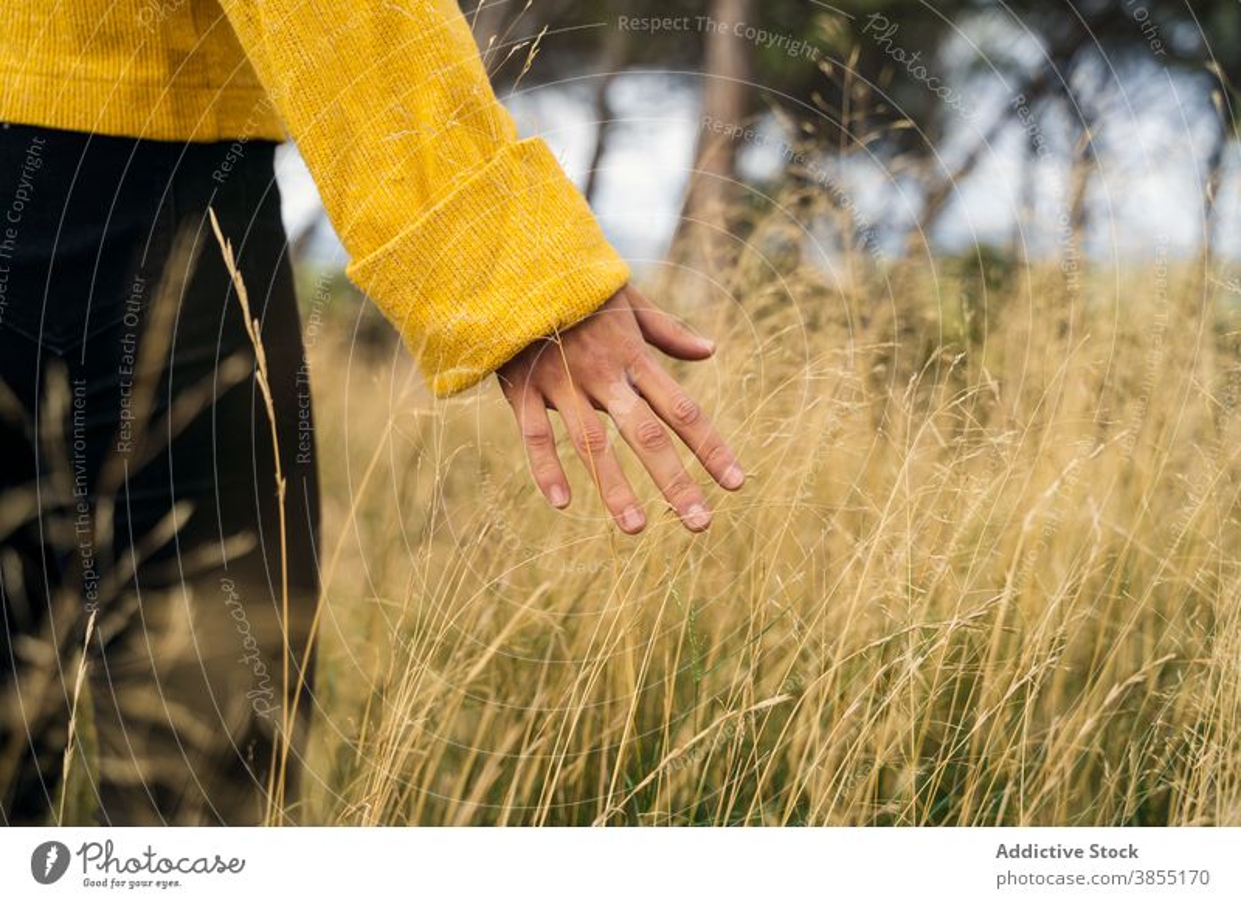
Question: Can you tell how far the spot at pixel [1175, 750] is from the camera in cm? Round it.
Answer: 120

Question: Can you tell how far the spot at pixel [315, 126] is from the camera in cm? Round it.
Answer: 94

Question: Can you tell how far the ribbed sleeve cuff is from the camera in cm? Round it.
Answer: 96

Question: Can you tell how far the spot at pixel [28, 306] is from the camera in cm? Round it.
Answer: 103

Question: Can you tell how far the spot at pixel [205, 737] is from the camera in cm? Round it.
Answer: 115

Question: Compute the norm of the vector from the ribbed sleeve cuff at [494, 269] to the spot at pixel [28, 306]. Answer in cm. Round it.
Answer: 33

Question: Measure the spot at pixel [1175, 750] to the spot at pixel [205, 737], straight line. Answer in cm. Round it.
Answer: 75

